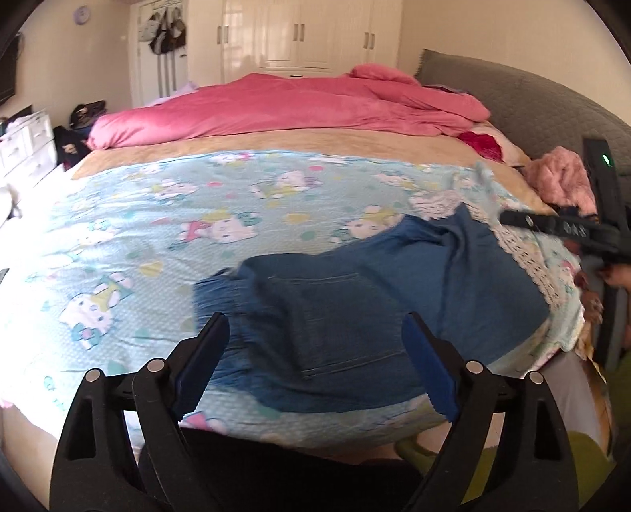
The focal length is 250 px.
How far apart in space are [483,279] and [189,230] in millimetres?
418

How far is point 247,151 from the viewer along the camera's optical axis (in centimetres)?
53.6

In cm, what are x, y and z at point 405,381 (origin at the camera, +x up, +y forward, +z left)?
(-11.2, 18.8, -8.1)

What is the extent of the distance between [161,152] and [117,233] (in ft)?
1.29

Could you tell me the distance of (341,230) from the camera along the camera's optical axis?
1.141ft

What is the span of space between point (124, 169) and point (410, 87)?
1.25m

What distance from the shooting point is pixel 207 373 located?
8.3cm

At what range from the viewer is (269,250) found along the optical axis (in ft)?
1.01

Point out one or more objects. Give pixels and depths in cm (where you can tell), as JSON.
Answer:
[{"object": "tan blanket", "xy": [274, 142], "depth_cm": 62.1}, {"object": "rumpled pink duvet", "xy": [282, 109], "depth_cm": 71.3}, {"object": "grey quilted headboard", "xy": [514, 102]}, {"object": "fuzzy pink garment", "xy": [561, 177]}, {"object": "pale blue cartoon-print sheet", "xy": [154, 221], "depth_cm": 33.2}]

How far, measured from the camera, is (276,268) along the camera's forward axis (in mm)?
236

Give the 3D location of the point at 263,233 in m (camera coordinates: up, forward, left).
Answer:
(0.031, 0.334, 0.071)

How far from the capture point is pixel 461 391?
2.40 inches

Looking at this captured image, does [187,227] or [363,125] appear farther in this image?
[363,125]

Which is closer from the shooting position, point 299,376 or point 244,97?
point 299,376

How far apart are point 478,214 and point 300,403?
48.1cm

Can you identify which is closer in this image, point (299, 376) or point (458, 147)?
point (299, 376)

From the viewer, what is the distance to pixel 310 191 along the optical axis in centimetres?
42.3

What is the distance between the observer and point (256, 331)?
17.4 centimetres
